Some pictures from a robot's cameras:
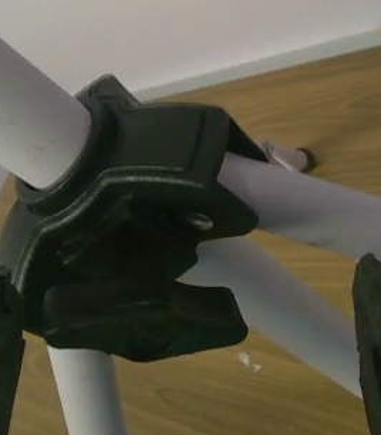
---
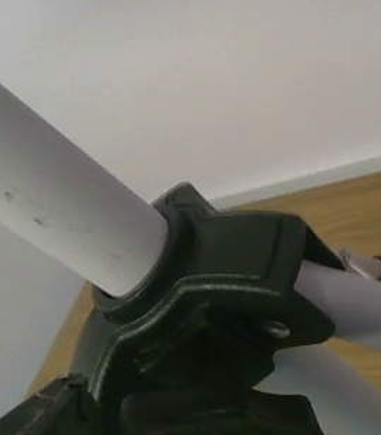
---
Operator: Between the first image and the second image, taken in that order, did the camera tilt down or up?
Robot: Up.
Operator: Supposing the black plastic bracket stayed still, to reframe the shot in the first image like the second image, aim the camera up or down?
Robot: Up.
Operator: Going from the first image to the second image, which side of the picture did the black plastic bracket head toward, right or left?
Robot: Right.
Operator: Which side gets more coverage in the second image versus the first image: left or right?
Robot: Left.
